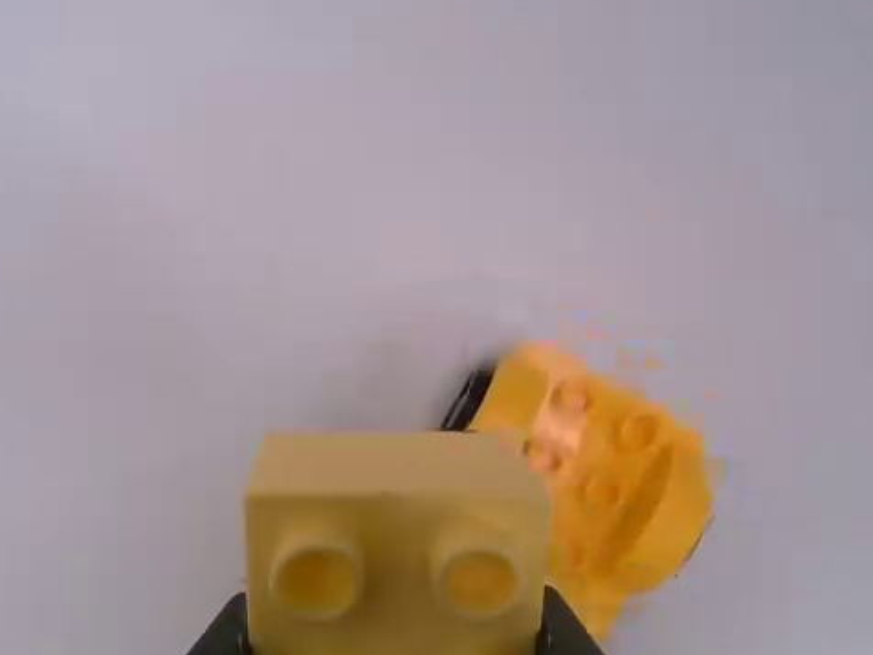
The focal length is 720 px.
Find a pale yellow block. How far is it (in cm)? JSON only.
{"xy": [395, 543], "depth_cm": 8.2}
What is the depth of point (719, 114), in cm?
18.4
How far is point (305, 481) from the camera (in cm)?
8.5
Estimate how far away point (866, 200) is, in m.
0.18
